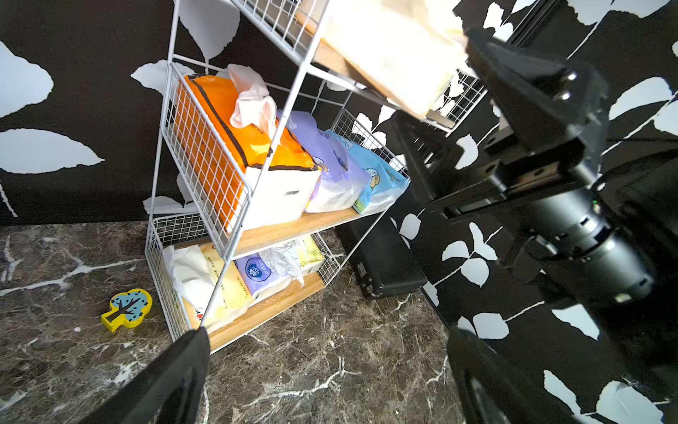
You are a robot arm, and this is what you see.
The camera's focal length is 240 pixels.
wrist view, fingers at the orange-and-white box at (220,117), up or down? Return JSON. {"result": "up"}
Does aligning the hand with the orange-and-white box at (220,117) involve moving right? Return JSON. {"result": false}
